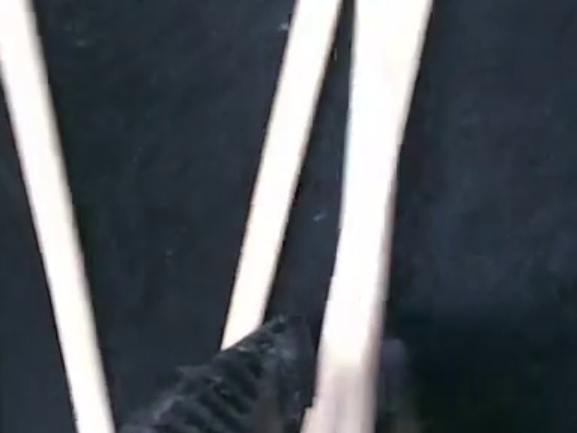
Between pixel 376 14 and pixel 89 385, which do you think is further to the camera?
pixel 89 385

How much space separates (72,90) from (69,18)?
11 mm

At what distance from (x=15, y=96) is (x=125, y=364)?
5.1 cm

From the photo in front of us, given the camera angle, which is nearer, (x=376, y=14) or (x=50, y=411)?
(x=376, y=14)

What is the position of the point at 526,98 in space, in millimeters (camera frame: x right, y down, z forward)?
(37, -18, 104)

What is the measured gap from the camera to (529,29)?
10.1cm

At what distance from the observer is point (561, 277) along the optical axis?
0.112 meters

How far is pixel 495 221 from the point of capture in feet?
0.365

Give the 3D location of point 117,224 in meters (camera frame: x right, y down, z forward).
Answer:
(-0.029, 0.002, 0.122)

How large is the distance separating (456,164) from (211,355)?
2.23 inches

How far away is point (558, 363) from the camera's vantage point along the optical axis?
11.7 cm

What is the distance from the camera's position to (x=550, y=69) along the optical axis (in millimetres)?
102

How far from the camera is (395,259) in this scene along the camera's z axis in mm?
116

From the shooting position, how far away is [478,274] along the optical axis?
0.376 ft

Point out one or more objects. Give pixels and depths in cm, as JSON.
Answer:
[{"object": "chopstick", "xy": [359, 239], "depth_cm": 11.5}]

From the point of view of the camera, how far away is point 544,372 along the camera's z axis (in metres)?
0.118

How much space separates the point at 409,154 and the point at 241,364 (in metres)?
0.044

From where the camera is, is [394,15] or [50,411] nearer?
[394,15]
